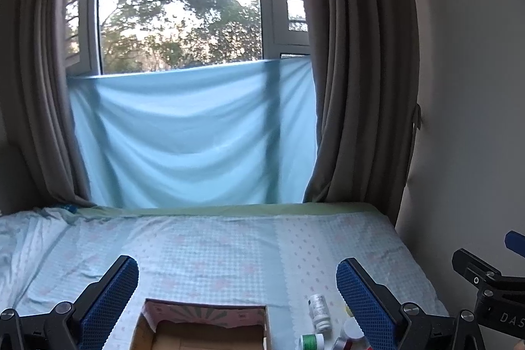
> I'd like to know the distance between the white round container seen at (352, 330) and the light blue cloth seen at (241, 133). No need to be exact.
about 886 mm
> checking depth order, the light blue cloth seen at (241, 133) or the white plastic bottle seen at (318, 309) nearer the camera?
the white plastic bottle
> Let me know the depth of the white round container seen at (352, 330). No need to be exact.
about 448 mm
